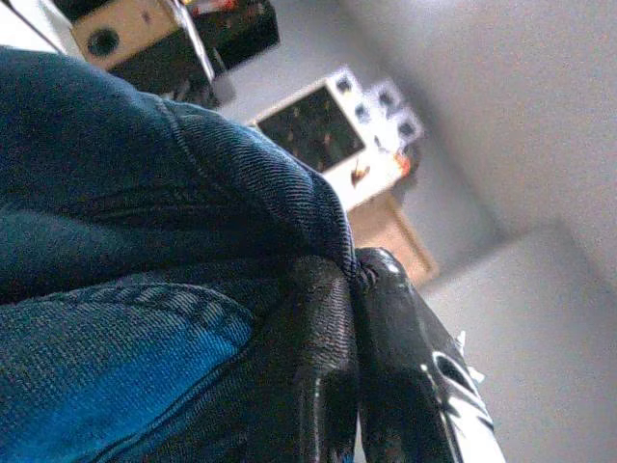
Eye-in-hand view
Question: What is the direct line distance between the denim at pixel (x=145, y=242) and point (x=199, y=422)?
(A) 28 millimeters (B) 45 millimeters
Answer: B

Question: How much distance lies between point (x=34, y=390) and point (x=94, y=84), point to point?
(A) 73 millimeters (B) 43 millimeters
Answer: A

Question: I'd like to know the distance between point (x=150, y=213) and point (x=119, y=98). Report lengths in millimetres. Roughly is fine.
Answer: 30 millimeters.

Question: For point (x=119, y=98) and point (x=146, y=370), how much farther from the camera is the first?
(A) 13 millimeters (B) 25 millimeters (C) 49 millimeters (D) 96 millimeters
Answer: B

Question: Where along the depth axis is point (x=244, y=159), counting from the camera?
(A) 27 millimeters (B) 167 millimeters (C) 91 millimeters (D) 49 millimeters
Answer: C

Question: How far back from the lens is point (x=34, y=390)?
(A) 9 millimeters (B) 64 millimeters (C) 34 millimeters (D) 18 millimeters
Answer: B

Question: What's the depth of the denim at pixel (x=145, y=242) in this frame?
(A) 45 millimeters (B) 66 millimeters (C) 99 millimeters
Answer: C

